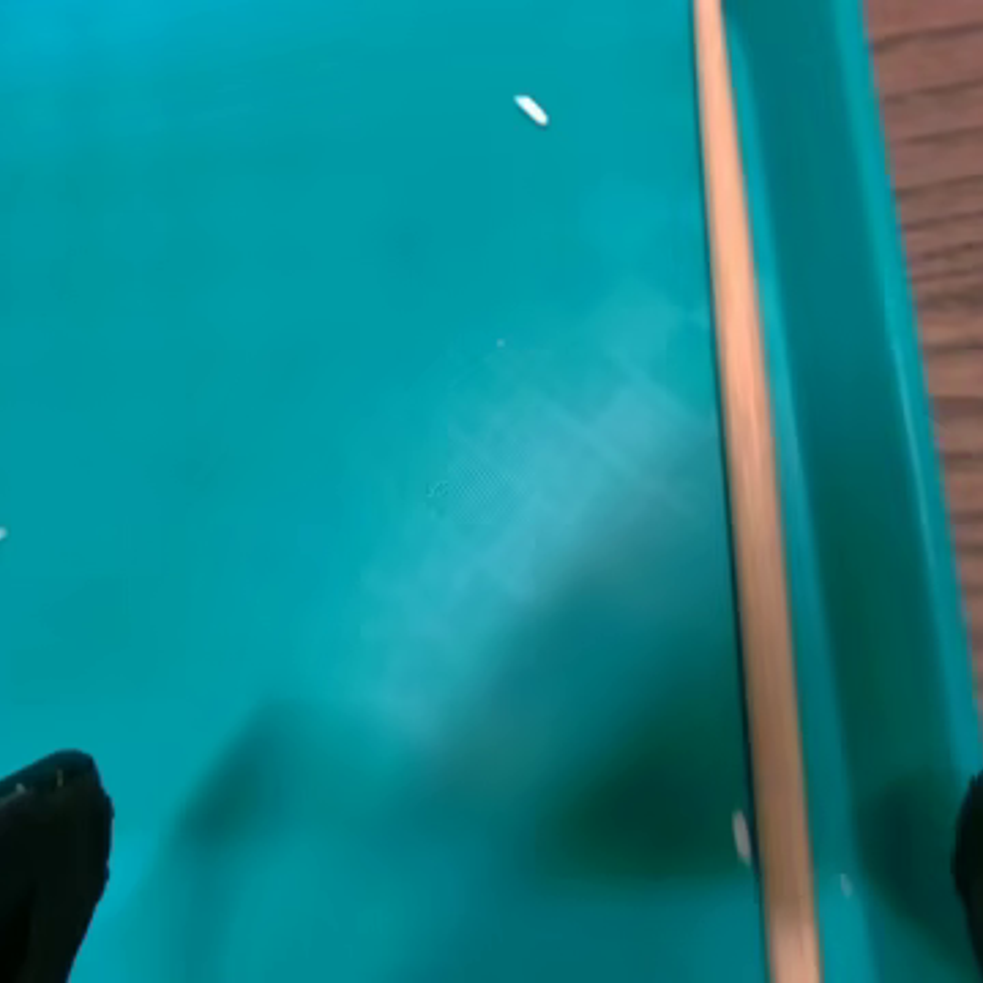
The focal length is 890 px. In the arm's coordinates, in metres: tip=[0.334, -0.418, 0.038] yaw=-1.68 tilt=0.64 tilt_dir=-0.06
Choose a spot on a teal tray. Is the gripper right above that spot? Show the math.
Teal tray: pixel (157, 285)
Spot straight below the gripper: (539, 767)
Offset right in the picture: about -0.065 m
Offset up in the picture: about 0.076 m
Picture right, in the arm's axes = (cos(yaw), sin(yaw)) = (cos(-1.68), sin(-1.68)) = (-0.109, -0.994)
Picture up, in the arm's axes = (-sin(yaw), cos(yaw)) = (0.994, -0.109)
Move = offset right * picture right + offset up * picture up = -0.065 * (-0.109, -0.994) + 0.076 * (0.994, -0.109) = (0.083, 0.056) m
Goal = tip + move = (0.334, -0.418) + (0.083, 0.056) = (0.417, -0.362) m
Length of the move = sqrt(0.083^2 + 0.056^2) = 0.100 m
Lined up (within 0.02 m)? 0.100 >= 0.02, so no
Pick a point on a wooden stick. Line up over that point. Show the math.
Wooden stick: pixel (744, 391)
Spot straight below the gripper: (539, 767)
Offset right in the picture: about 0.030 m
Offset up in the picture: about 0.056 m
Picture right, in the arm's axes = (cos(yaw), sin(yaw)) = (cos(-1.68), sin(-1.68)) = (-0.109, -0.994)
Picture up, in the arm's axes = (-sin(yaw), cos(yaw)) = (0.994, -0.109)
Move = offset right * picture right + offset up * picture up = 0.030 * (-0.109, -0.994) + 0.056 * (0.994, -0.109) = (0.052, -0.036) m
Goal = tip + move = (0.334, -0.418) + (0.052, -0.036) = (0.386, -0.454) m
Length of the move = sqrt(0.052^2 + (-0.036)^2) = 0.063 m
Lined up before moving (within 0.02 m)? 0.063 >= 0.02, so no
